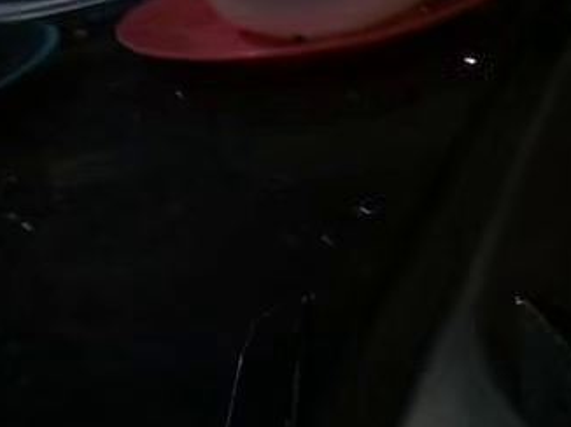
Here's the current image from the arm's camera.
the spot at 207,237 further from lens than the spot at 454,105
No.
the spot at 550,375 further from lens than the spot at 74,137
No.
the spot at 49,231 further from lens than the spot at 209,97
No.
